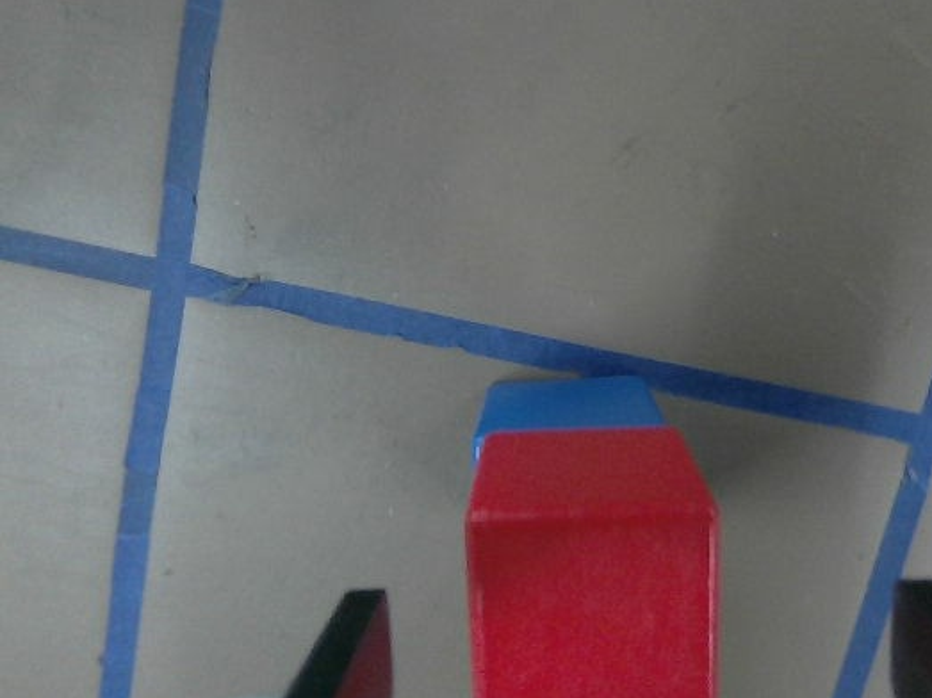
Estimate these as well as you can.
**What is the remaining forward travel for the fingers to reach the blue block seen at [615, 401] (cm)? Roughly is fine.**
About 7 cm, forward only.

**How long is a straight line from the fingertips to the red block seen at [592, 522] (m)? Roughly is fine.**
It's 0.02 m.

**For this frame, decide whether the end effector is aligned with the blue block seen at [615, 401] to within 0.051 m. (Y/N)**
Y.

